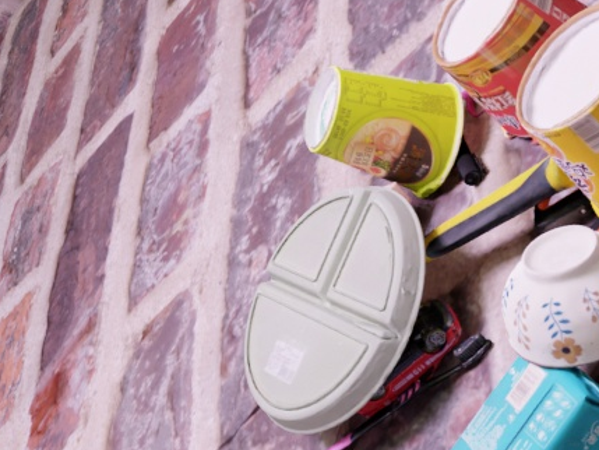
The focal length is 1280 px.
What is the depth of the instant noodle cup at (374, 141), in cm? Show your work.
Edges: (305, 118), (462, 141)
Real size ~ 14.8 cm
Size in the image = sqrt((462 - 305)**2 + (141 - 118)**2) = 159 px
Distance from the camera = focal length * real size / size in the image = 1280 * 14.8 / 159 = 119.1 cm
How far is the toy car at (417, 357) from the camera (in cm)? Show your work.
Edges: (441, 299), (370, 415)
Real size ~ 11.5 cm
Size in the image = sqrt((441 - 370)**2 + (415 - 299)**2) = 136 px
Distance from the camera = focal length * real size / size in the image = 1280 * 11.5 / 136 = 108.2 cm
